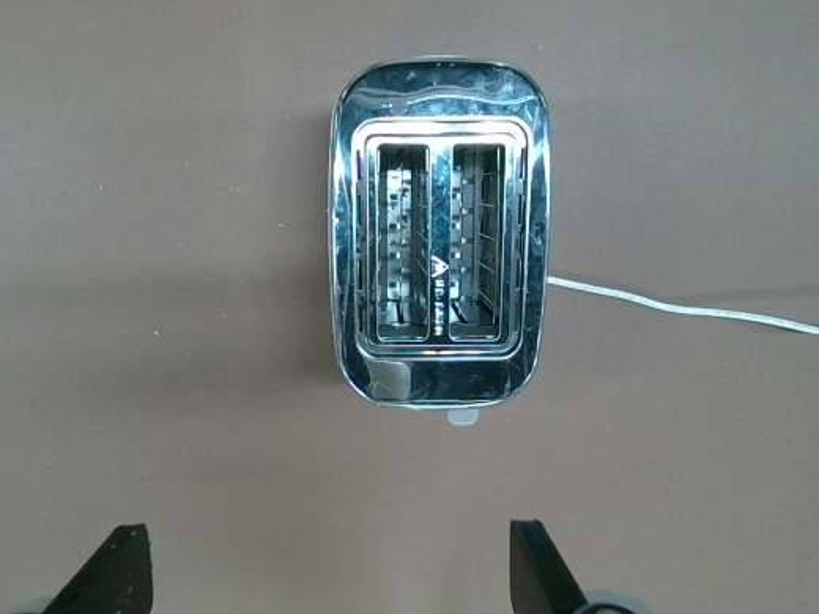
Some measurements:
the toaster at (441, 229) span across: 152 millimeters
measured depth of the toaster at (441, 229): 428 millimeters
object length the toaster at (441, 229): 245 millimeters
